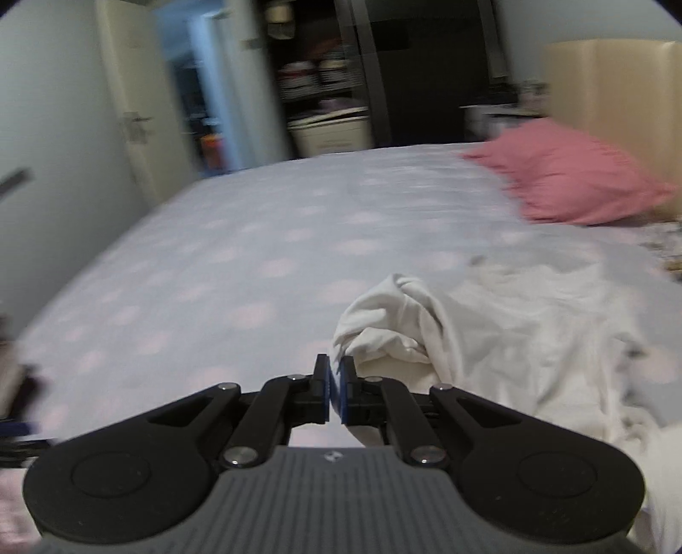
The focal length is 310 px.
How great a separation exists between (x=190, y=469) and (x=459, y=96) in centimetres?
253.3

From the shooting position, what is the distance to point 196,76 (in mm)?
3333

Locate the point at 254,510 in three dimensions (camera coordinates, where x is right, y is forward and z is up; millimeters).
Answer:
(-13, 41, -36)

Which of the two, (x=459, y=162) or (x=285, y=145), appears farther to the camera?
(x=285, y=145)

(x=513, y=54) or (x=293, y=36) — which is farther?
(x=293, y=36)

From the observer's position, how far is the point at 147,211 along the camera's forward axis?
2145 millimetres

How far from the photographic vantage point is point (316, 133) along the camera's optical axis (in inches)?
95.58

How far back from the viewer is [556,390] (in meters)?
0.24

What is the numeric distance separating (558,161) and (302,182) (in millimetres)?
880

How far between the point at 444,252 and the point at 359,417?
566mm

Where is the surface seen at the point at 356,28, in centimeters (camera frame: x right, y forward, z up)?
(15.5, 177.2, 189.1)

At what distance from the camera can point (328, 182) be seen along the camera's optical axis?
1104 mm

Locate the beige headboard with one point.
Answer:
[609,98]

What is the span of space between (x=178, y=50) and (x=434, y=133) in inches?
136.37

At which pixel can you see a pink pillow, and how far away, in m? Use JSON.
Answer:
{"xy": [571, 187], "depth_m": 0.589}

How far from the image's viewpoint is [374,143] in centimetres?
230.6

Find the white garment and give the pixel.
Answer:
[489,333]

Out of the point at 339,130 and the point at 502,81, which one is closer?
the point at 502,81

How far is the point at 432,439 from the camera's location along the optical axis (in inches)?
2.43

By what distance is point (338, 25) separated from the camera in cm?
203.7
